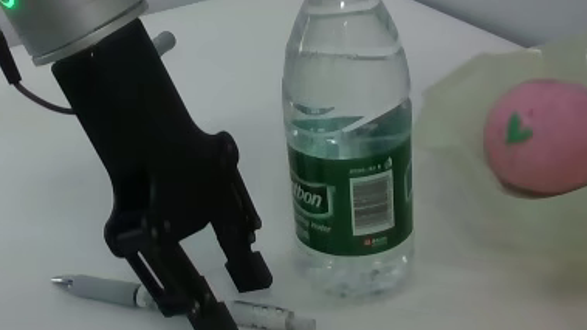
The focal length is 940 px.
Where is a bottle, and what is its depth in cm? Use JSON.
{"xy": [346, 82], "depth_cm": 41.6}
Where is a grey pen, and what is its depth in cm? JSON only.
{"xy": [98, 290], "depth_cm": 50.6}
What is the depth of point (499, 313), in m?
0.449
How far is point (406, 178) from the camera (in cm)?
44.2
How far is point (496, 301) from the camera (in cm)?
45.8
